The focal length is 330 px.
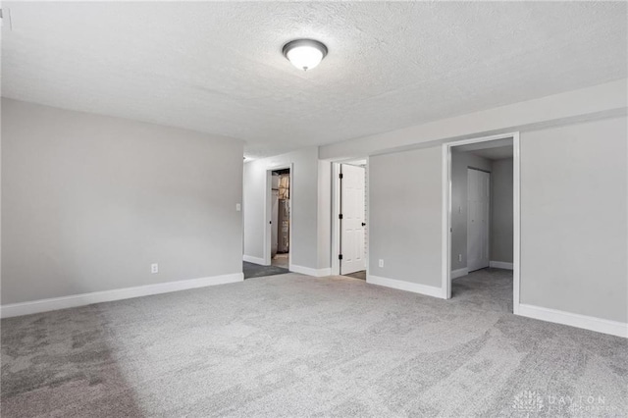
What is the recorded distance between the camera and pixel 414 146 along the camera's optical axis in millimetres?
4555

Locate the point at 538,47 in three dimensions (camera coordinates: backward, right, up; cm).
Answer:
(-235, 159, 115)

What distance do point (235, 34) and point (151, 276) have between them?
3.48 meters

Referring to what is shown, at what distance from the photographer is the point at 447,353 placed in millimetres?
2574

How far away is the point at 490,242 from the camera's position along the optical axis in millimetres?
6957

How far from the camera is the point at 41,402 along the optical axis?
1.90 metres

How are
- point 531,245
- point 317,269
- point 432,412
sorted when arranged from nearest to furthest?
1. point 432,412
2. point 531,245
3. point 317,269

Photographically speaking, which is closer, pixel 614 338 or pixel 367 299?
pixel 614 338

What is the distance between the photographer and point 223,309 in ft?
12.3

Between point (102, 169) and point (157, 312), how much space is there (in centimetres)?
191

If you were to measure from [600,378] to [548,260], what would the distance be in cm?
151

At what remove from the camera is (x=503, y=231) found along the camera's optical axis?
6.81 meters

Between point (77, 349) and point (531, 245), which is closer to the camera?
point (77, 349)

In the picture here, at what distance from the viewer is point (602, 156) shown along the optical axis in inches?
124

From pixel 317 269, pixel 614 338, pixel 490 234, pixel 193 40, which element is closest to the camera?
pixel 193 40

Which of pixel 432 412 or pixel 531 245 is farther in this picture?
pixel 531 245

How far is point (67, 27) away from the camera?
216cm

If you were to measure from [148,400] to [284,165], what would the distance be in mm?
5008

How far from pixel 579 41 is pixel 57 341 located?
4.61 meters

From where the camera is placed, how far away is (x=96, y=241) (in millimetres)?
4027

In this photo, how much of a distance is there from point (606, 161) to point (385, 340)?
2.69 metres

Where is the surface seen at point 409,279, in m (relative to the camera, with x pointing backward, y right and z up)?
(-4.73, 1.37, -1.00)

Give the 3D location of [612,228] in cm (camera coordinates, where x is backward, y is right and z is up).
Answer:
(-309, 279, -18)
